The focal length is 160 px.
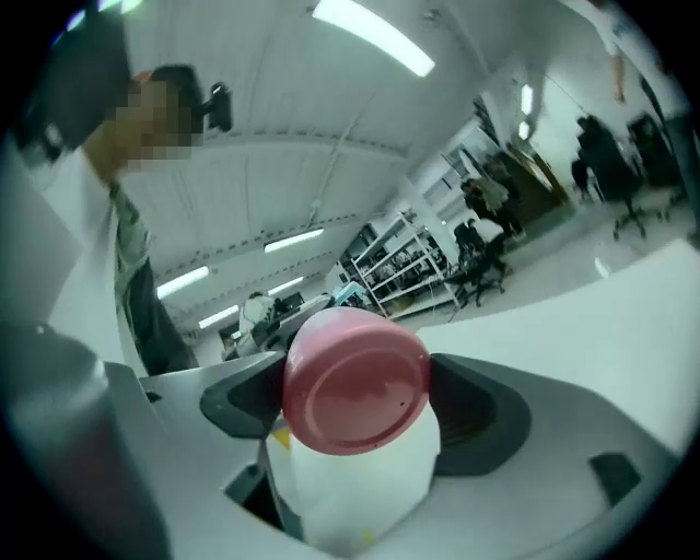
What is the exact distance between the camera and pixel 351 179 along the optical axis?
2.677 metres

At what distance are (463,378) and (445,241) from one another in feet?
9.894

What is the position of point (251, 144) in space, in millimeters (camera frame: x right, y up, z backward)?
(-1007, 1288, -1216)

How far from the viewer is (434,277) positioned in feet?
8.704

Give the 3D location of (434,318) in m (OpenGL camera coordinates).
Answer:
(1.335, -0.711, -2.498)

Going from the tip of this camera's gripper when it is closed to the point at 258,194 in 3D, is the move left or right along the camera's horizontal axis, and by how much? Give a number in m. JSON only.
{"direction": "left", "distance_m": 1.320}

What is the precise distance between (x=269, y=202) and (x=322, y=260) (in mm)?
2735

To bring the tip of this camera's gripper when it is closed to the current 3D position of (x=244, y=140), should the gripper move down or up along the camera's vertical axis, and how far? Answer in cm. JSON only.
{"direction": "up", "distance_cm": 138.3}

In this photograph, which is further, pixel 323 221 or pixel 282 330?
pixel 323 221

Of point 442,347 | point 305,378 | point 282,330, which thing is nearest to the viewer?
point 305,378

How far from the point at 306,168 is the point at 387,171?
5.410 feet

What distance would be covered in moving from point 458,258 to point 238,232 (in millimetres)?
3568

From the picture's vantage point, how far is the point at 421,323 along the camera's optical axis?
8.839 feet

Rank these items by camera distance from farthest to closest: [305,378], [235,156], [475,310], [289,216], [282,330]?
[289,216] > [475,310] > [235,156] > [282,330] > [305,378]

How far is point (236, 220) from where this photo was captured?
2161 mm

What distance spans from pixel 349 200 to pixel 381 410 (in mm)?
3570

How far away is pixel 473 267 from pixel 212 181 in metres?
3.403

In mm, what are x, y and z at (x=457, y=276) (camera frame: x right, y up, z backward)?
(1440, -9, -2056)

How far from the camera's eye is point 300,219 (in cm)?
307.1

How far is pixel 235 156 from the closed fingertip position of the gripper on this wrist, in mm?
2203

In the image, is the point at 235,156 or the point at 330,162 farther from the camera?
the point at 330,162

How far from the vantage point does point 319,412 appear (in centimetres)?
6.3

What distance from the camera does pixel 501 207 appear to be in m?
2.120

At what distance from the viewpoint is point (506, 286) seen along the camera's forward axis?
67.56 inches

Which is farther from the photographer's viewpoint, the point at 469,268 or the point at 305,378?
the point at 469,268

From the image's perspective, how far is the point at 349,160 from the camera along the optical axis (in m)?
2.220

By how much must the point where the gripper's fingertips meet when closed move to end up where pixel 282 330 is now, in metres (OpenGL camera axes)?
(-0.085, -0.019, -0.093)
